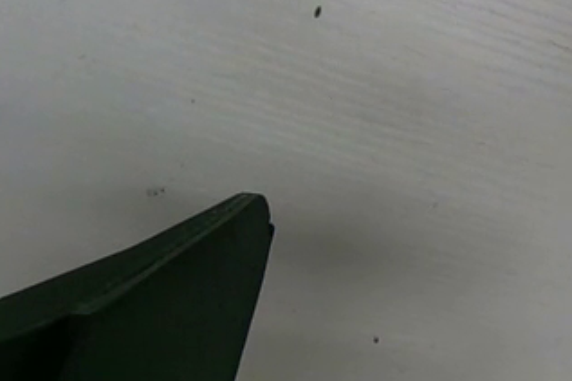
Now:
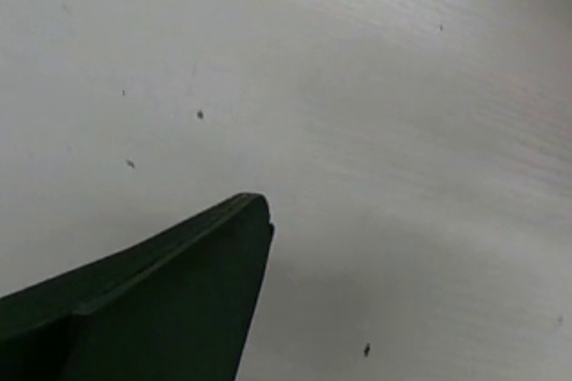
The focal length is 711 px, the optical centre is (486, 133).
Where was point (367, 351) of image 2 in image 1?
[319, 14]
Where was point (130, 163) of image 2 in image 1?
out of view
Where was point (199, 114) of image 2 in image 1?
out of view
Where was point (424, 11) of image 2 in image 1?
out of view
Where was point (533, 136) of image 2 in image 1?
out of view
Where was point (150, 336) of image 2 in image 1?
on the gripper
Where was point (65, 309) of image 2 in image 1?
on the gripper
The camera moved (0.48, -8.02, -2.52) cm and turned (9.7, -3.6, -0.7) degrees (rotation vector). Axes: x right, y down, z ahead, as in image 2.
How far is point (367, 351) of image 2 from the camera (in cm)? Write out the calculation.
In image 1: (319, 14)
Lens distortion: small
Corrected for the turn = (319, 14) rotated by (-9.7, 3.6, 0.7) degrees = (368, 135)
Disparity in y = 135 - 351 = -216 px
Pixels from centre = 135 - 133 = 2 px
Depth = (focal length × move down - pixels from centre × move ahead) / disparity = (711 × (-8.02) - 2 × (-2.52)) / (-216) = (-5702.22 - (-5.04)) / (-216) = -5697.18 / (-216) = 26.4 cm
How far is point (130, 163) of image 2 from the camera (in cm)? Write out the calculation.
In image 1: out of view, so can't triangulate
Depth by eye ≈ 24.4 cm
